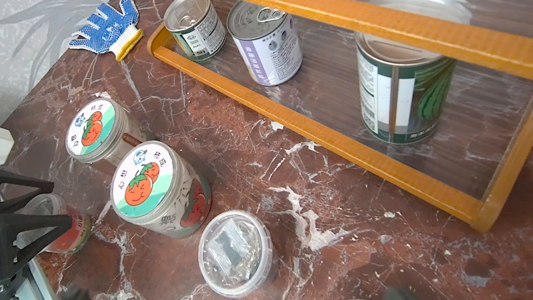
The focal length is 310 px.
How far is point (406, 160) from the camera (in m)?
0.31
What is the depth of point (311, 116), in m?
0.38
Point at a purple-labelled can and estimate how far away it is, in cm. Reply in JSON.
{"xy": [262, 31], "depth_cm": 34.3}
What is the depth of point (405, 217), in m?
0.29
